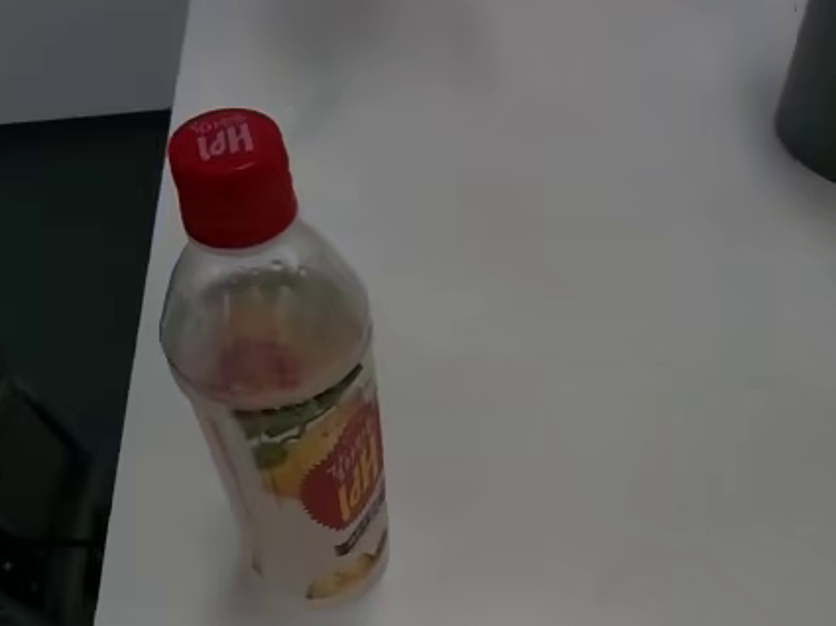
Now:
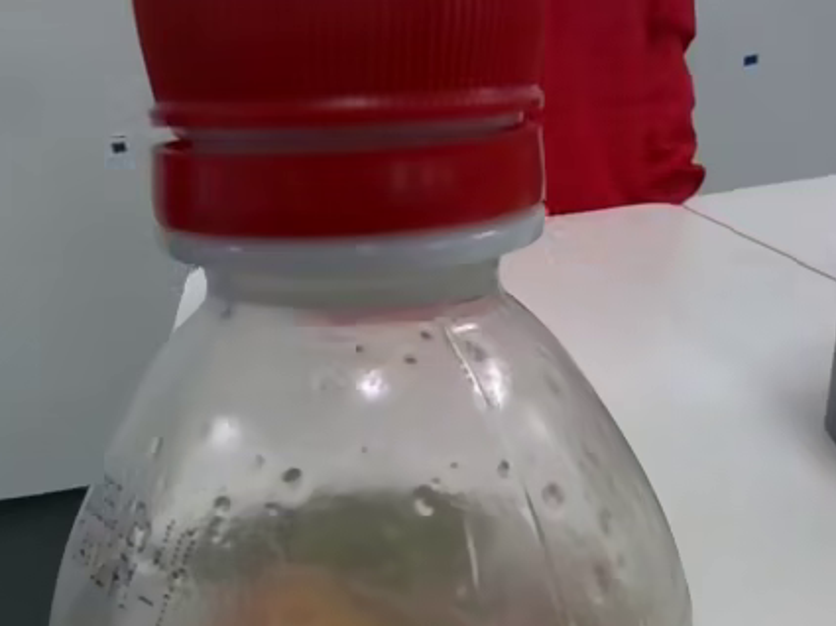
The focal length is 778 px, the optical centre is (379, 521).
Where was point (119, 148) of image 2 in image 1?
out of view
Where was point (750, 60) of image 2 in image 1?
out of view
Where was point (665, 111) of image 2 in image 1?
out of view
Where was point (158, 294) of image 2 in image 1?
out of view
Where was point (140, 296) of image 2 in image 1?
out of view
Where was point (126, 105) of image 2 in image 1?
out of view
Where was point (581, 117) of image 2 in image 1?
out of view
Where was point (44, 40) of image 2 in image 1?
out of view
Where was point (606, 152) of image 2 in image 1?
out of view
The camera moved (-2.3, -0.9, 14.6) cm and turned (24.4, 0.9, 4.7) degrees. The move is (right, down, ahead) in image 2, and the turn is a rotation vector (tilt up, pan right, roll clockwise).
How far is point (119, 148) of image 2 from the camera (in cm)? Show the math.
Match in image 1: out of view, so can't triangulate
Depth by eye ≈ 157.1 cm
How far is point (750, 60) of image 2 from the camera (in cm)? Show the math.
Match in image 1: out of view, so can't triangulate
Depth by eye ≈ 170.7 cm
